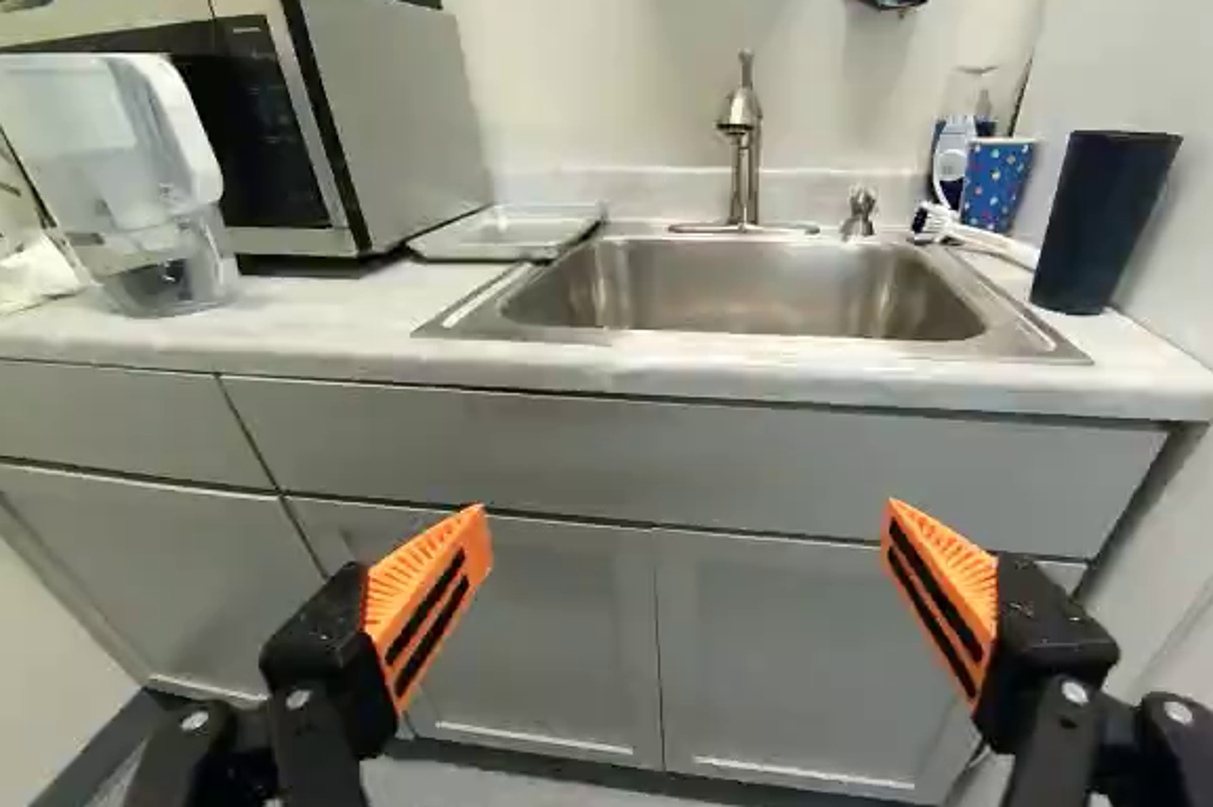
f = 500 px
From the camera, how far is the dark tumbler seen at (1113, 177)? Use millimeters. ~446 millimeters
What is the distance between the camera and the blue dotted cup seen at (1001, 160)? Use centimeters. ~70 centimeters
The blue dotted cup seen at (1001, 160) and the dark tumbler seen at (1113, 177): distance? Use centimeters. ~30 centimeters
